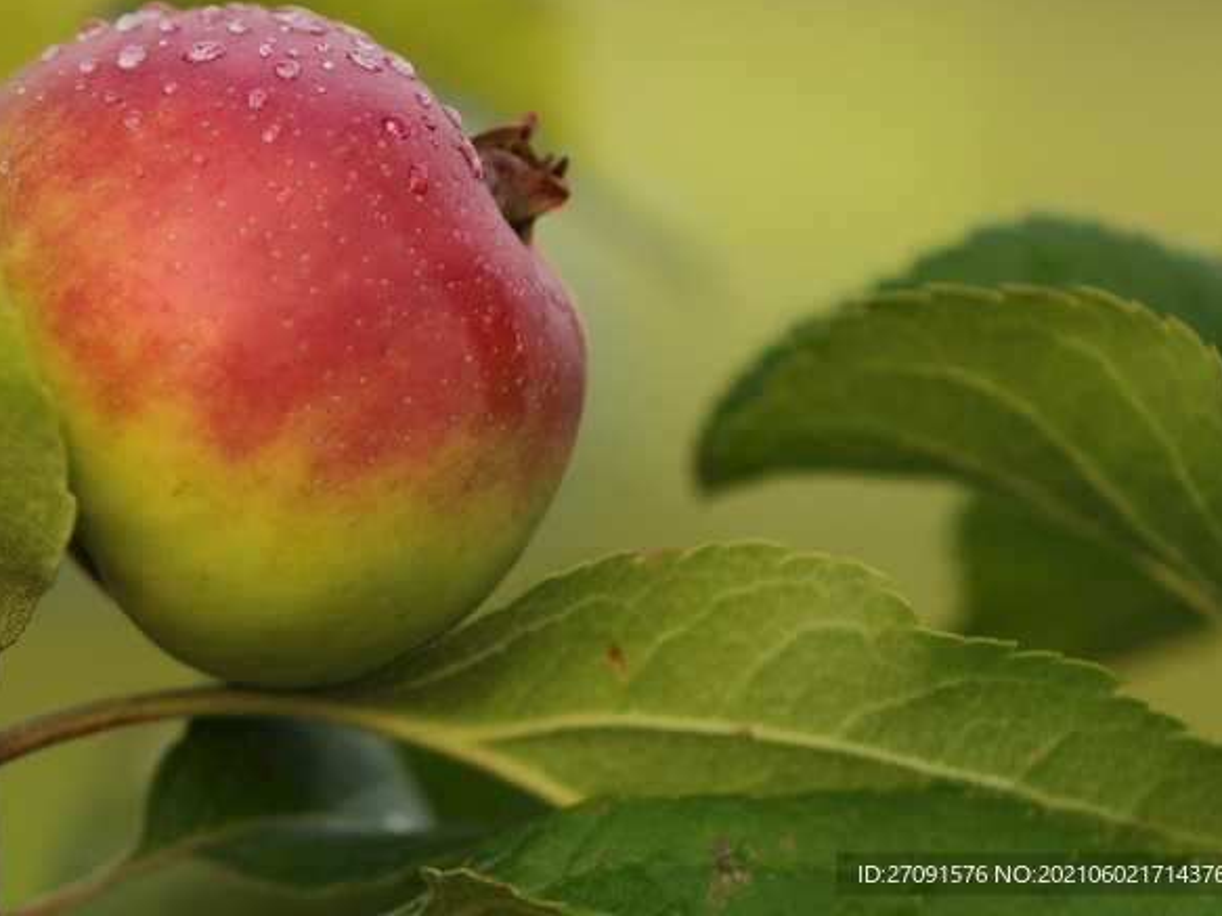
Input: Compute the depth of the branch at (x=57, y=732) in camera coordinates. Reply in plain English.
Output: The estimated depth of the branch at (x=57, y=732) from the camera is 0.200 m.
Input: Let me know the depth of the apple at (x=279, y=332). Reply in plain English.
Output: The photo places the apple at (x=279, y=332) at a depth of 0.187 m.
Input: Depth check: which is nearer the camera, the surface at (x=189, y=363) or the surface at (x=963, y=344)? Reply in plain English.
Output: Comparing the surface at (x=189, y=363) with the surface at (x=963, y=344), the nearer to the camera is the surface at (x=189, y=363).
